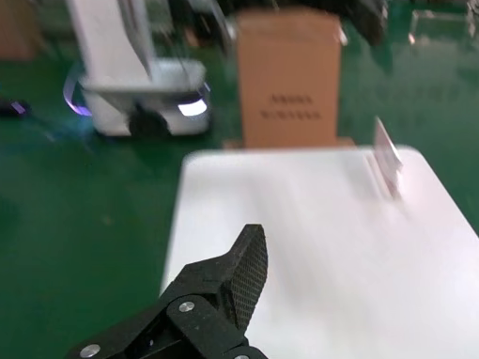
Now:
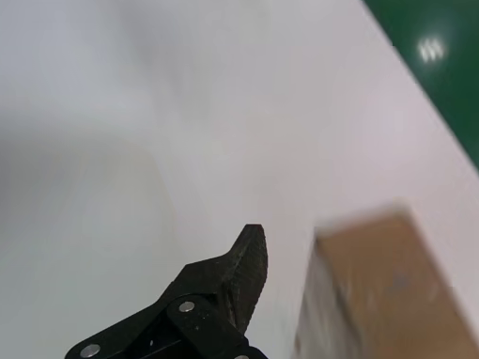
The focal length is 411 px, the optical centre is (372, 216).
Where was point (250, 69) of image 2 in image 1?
[380, 320]
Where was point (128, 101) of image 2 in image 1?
[278, 353]
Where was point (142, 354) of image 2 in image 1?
on the gripper
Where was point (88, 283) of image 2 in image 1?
out of view
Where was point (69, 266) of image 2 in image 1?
out of view
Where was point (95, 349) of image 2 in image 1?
on the gripper
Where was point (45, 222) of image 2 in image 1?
out of view
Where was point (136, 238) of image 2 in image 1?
out of view
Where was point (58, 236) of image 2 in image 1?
out of view
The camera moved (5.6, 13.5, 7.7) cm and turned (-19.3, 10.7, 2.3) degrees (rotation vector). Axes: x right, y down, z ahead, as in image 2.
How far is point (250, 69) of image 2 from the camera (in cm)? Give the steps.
Match in image 1: (380, 320)
Lens distortion: small
With the camera's turn undone = (380, 320) rotated by (19.3, -10.7, -2.3) degrees = (304, 181)
Parallax in y = 181 − 69 = 112 px
Pixels from centre = 181 − 216 = -35 px
Depth = (focal length × move down − pixels from centre × move ahead) ÷ parallax = (411 × 13.5 − (-35) × 7.7) ÷ 112 = (5548.5 − (-269.5)) ÷ 112 = 5818 ÷ 112 = 51.9 cm
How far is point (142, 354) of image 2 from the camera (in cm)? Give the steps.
Match in image 1: it moves with the camera, so can't triangulate
Depth by eye ≈ 9.1 cm
